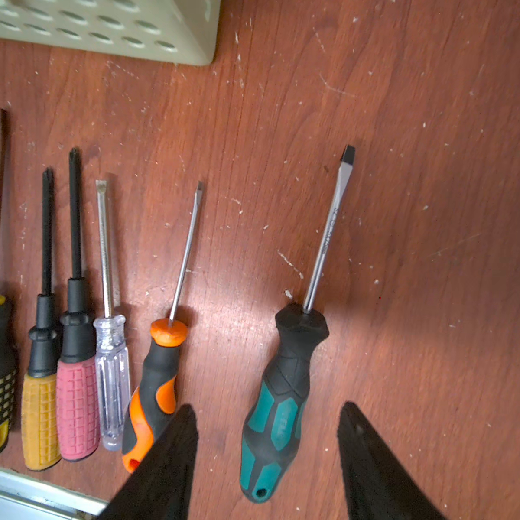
[request] Can you tell me the distance from the gripper's fingers to the teal-and-black flat-blade screwdriver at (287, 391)?
A. 5 cm
B. 10 cm
[reply] A. 5 cm
